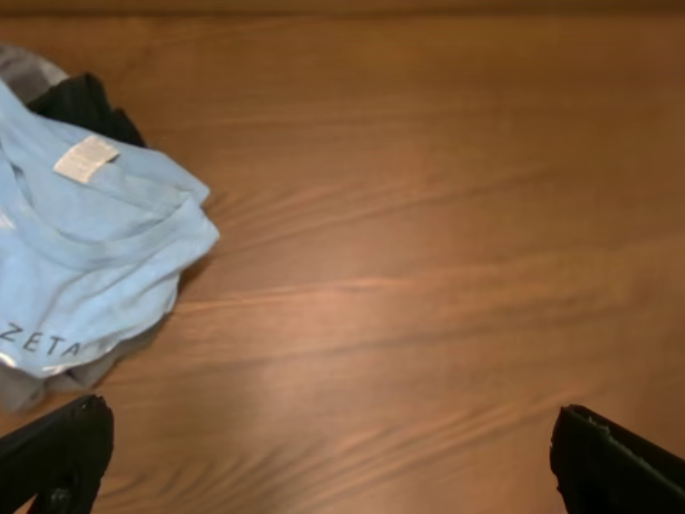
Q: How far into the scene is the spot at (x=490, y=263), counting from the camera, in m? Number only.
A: 0.570
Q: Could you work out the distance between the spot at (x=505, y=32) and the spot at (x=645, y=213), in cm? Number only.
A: 32.7
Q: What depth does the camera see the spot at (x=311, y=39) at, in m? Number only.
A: 0.618
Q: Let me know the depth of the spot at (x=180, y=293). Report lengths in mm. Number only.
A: 492
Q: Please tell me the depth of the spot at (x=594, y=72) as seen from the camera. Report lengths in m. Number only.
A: 0.695
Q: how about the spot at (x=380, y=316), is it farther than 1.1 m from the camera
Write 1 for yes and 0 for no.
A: 0
